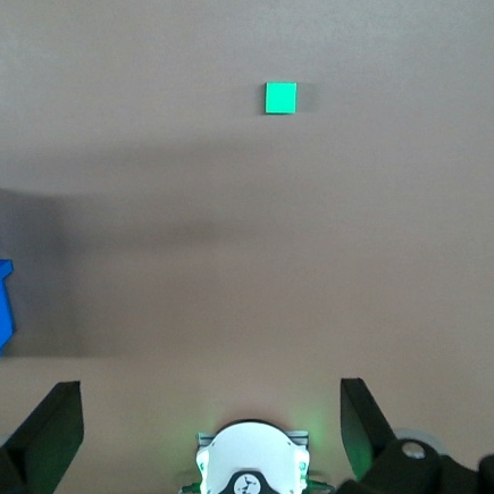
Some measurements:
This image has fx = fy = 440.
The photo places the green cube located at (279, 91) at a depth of 51.9 centimeters.
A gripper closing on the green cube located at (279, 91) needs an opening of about 3.5 centimeters.
